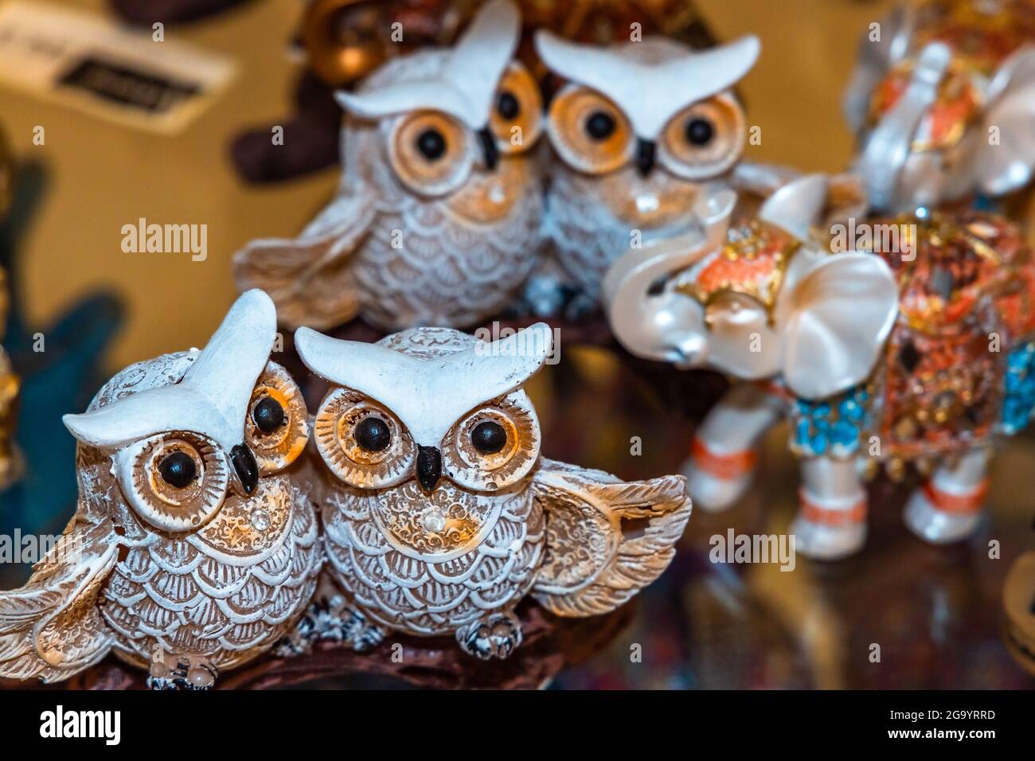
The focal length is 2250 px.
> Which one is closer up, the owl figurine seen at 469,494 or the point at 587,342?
The owl figurine seen at 469,494 is the nearer one.
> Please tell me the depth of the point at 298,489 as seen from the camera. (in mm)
Looks like 374 mm.
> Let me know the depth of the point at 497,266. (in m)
About 0.443 m from the camera.
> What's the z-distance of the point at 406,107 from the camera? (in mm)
Roughly 420 mm.
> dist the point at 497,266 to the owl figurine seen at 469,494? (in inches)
About 3.3 in.
